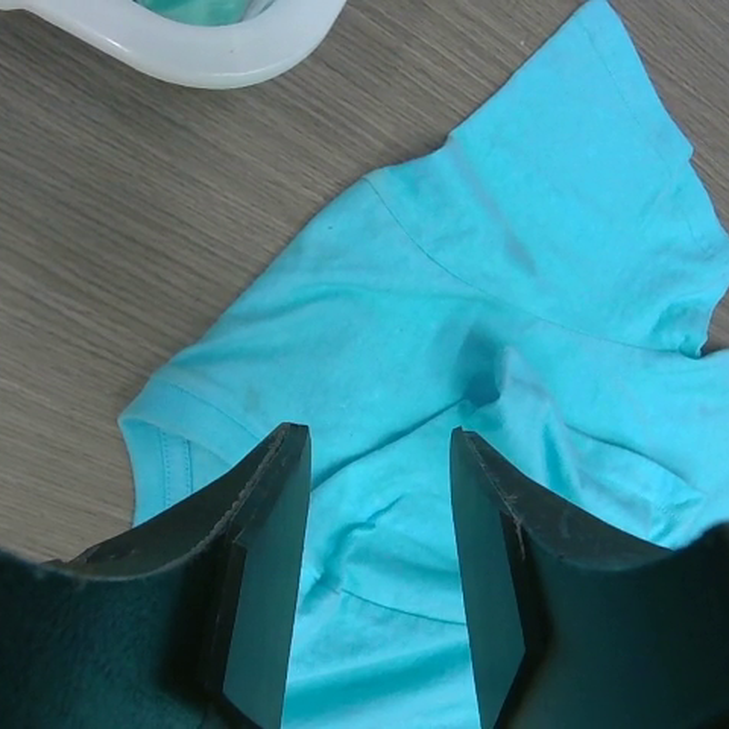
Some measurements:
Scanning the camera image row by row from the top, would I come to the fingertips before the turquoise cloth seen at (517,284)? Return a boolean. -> False
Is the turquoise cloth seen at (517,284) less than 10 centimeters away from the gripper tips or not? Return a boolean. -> False
